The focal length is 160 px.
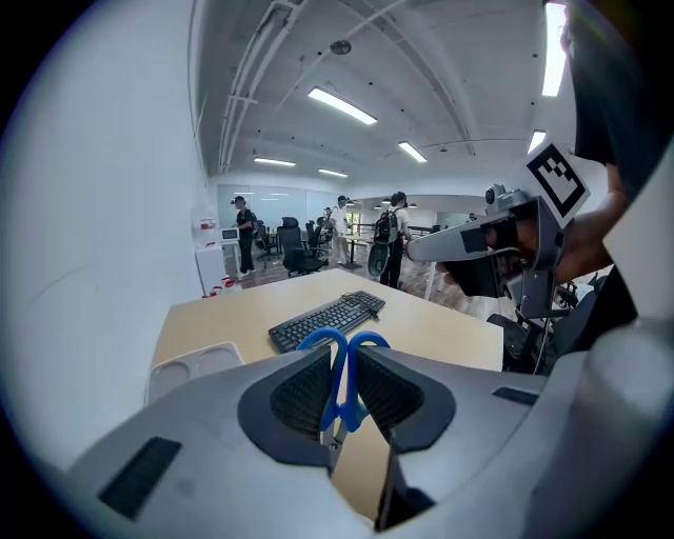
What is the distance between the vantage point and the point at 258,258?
171.47 inches

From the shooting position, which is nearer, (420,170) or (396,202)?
(396,202)

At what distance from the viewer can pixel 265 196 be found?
15.067 ft

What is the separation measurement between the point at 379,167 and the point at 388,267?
4.75m

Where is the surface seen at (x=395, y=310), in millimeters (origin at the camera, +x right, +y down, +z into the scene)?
(215, 162, 595)

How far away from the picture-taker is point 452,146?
10.371 ft

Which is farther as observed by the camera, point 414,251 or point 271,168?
point 271,168

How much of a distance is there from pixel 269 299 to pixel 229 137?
3.33 m

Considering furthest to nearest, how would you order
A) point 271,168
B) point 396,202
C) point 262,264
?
point 271,168 > point 262,264 > point 396,202

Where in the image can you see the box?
(193, 363)

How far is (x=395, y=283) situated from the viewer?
7.083 feet

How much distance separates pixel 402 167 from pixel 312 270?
4.79 metres

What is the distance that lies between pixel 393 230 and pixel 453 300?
4.888 ft

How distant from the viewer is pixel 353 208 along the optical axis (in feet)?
19.91

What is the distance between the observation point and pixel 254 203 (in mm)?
4447

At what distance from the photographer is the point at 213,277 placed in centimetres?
145.6

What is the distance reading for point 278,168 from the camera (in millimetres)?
4548

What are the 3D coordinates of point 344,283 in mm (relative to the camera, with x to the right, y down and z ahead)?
(25, 81, 854)
